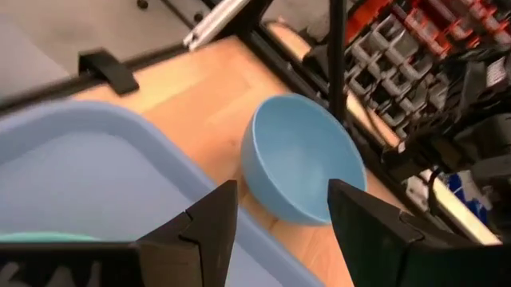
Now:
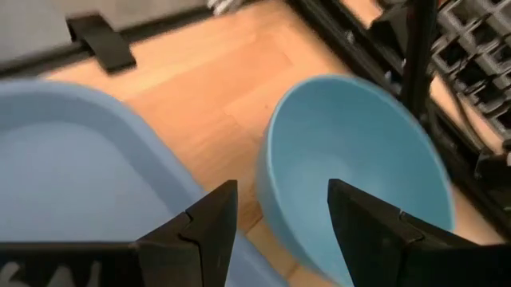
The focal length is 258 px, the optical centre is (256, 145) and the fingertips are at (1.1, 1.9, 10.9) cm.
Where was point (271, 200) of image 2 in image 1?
[262, 180]
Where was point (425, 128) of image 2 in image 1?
[348, 131]
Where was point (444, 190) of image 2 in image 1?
[362, 172]
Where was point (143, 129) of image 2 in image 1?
[158, 134]
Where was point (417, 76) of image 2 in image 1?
[337, 94]
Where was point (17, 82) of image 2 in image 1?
[53, 102]
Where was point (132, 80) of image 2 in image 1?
[139, 100]
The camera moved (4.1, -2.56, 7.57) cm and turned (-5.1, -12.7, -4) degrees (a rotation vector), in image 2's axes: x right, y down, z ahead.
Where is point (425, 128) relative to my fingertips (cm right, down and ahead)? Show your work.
In image 1: (348, 131)
Lens distortion: small
Without the rotation = (348, 131) rotated by (5.1, 12.7, 4) degrees = (422, 114)
Shift in y = 114 - 128 = -14 px
Pixels from centre = 114 - 145 = -31 px
Depth = (focal length · move down - pixels from centre · move ahead) / shift = (258 · (-2.56) - (-31) · 7.57) / (-14) = (-660.48 - (-234.67)) / (-14) = -425.81 / (-14) = 30.4 cm
Right of the camera ≈ 20.2 cm
Down from the camera ≈ -2.0 cm
Offset = (right, down, depth) - fingertips = (20.2, -2.0, 30.4) - (1.1, 1.9, 10.9) = (19.1, -3.9, 19.5) cm
Between the fingers? no
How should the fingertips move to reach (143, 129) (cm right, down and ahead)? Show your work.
In image 1: (158, 134)
Lens distortion: small
Without the rotation = (158, 134) rotated by (5.1, 12.7, 4) degrees = (220, 107)
Shift in x = 220 - 143 = 77 px
Pixels from centre = 220 - 256 = -36 px
Depth = (focal length · move right - pixels from centre · move ahead) / shift = (258 · 4.1 - (-36) · 7.57) / 77 = (1057.8 - (-272.52)) / 77 = 1330.32 / 77 = 17.3 cm
Right of the camera = (x - centre x) · depth / focal length = (143 - 256) · 17.3 / 258 = -7.6 cm
Down from the camera = (y - centre y) · depth / focal length = (129 - 145) · 17.3 / 258 = -1.1 cm
Offset = (right, down, depth) - fingertips = (-7.6, -1.1, 17.3) - (1.1, 1.9, 10.9) = (-8.7, -3.0, 6.4) cm
Between the fingers? no
